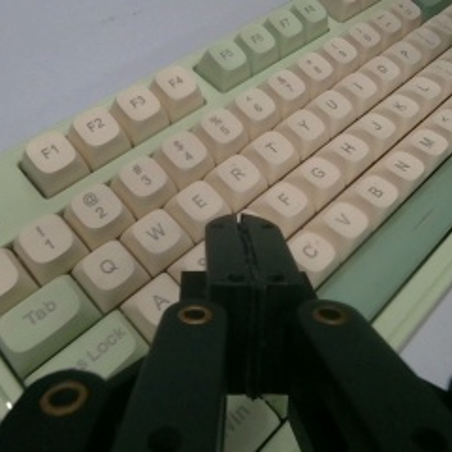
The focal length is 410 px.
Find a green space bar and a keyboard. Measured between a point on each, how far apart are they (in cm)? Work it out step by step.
Green space bar: pixel (370, 277), depth ≈ 13.2 cm
Keyboard: pixel (358, 123), depth ≈ 16.9 cm
Difference across the image ≈ 6.0 cm
Depth difference = 16.9 − 13.2 = 3.7 cm
Total distance = √(difference across the image² + depth difference²) = √(6.0² + 3.7²) = 7.0 cm
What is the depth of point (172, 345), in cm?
6.2
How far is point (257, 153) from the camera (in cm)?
15.3
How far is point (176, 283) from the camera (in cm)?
12.5
